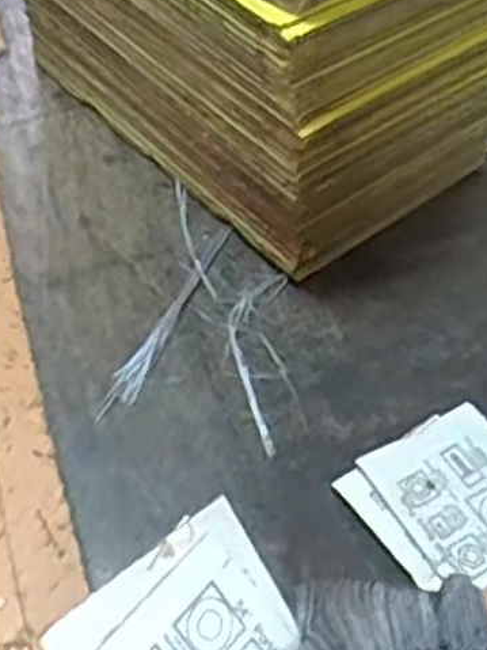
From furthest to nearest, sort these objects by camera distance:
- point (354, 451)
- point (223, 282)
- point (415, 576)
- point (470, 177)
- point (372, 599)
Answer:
point (470, 177) → point (223, 282) → point (354, 451) → point (415, 576) → point (372, 599)

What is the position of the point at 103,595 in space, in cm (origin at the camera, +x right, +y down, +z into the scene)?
(-5.4, 10.3, 36.1)

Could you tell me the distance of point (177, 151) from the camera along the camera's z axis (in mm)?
761

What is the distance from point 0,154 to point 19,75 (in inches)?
4.92

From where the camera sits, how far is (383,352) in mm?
679

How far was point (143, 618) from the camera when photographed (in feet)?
1.189

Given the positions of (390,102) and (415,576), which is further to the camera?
(390,102)

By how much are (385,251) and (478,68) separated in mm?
154

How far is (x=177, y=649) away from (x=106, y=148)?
54.9 cm

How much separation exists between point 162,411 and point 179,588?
0.273 metres

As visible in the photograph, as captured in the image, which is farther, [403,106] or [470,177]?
[470,177]

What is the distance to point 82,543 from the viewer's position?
577 millimetres

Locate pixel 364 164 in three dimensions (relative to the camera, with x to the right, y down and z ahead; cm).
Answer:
(8.8, -11.8, 66.9)

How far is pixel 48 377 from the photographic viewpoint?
25.76 inches

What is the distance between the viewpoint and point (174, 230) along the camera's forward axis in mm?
744

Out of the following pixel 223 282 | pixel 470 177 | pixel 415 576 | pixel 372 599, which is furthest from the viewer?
pixel 470 177

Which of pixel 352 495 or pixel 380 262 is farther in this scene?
pixel 380 262

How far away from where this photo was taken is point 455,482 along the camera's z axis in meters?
0.596

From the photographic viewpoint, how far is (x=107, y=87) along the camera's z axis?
2.615 ft

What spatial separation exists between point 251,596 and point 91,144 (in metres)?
0.539

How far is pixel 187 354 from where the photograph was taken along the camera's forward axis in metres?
0.670

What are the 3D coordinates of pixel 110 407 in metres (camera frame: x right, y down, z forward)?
(-0.092, 0.057, 0.638)

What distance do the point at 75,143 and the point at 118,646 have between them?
1.861 feet
